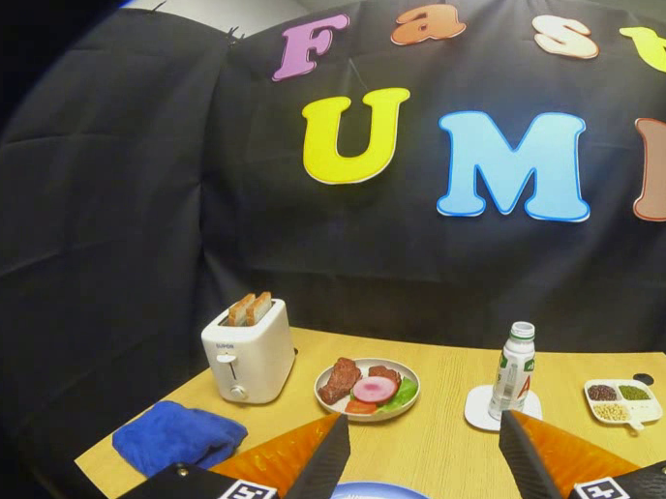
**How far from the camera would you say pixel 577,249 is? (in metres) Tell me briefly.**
Pixel 577,249 sits 0.559 m from the camera.

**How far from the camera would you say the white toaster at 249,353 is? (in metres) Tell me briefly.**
The white toaster at 249,353 sits 0.530 m from the camera.

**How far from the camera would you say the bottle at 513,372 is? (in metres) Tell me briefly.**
The bottle at 513,372 sits 0.382 m from the camera.

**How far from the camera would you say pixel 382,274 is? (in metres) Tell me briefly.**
Pixel 382,274 sits 0.811 m from the camera.

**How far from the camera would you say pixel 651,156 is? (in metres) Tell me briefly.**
Pixel 651,156 sits 0.429 m from the camera.

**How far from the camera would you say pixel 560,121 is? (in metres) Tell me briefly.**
Pixel 560,121 sits 0.544 m from the camera.

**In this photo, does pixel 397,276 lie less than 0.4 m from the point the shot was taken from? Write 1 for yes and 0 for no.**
0

